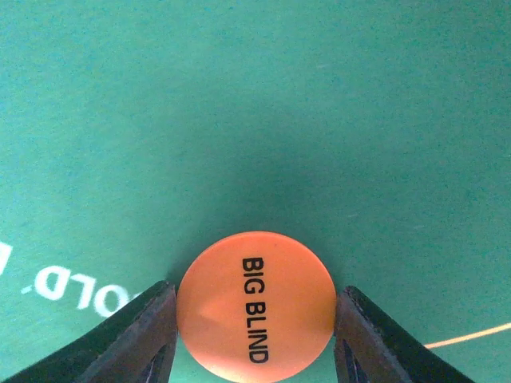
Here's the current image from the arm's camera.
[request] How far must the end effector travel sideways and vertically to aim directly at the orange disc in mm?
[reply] left by 1 mm / up by 6 mm
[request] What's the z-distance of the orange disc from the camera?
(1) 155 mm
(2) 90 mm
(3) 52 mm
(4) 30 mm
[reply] (2) 90 mm
